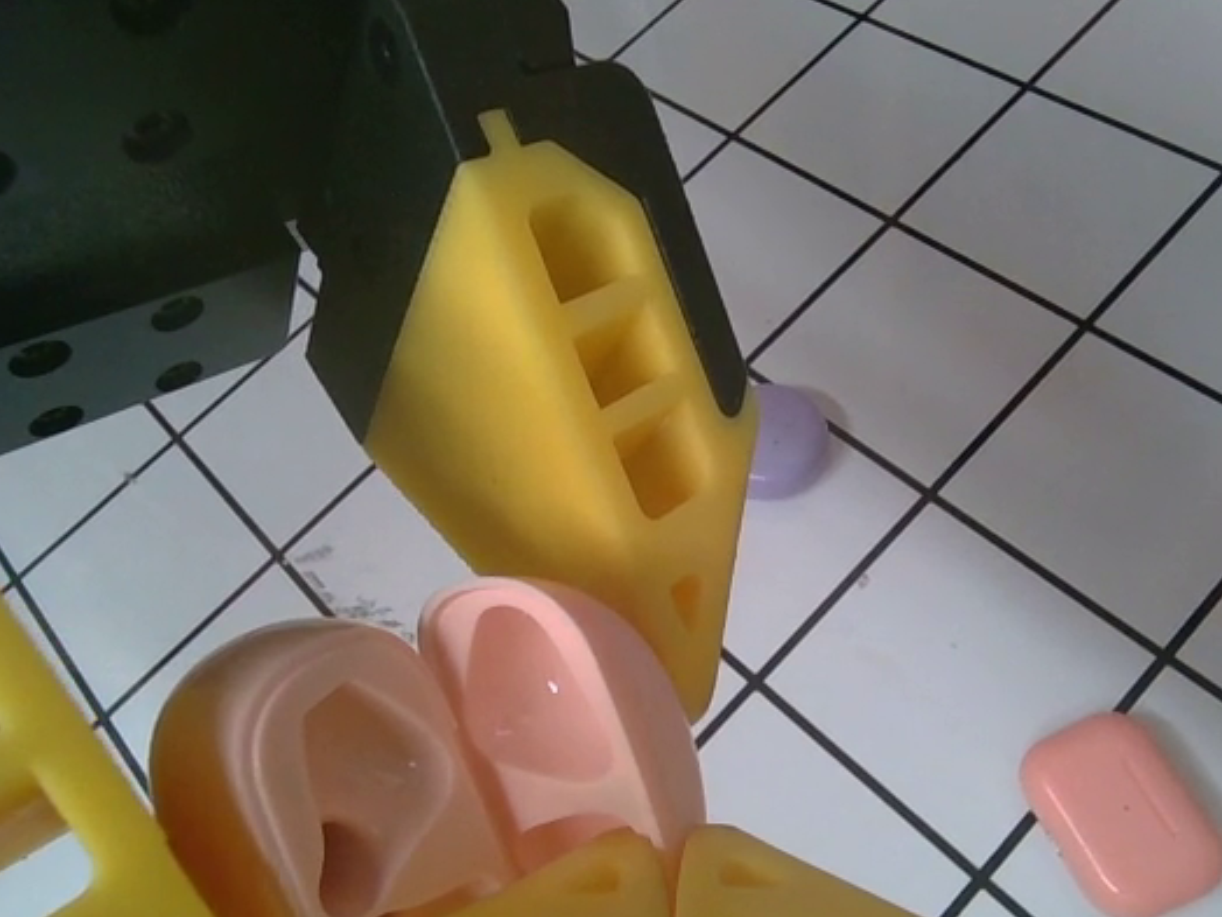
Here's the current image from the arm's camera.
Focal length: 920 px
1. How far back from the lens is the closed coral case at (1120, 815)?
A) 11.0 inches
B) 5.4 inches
A
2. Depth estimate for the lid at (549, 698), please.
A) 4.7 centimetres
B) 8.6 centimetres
B
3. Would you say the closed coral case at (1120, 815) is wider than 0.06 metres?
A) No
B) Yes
A
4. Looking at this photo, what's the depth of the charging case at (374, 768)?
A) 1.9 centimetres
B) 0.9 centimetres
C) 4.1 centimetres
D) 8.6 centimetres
D
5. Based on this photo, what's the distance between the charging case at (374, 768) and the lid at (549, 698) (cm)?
1.8 centimetres
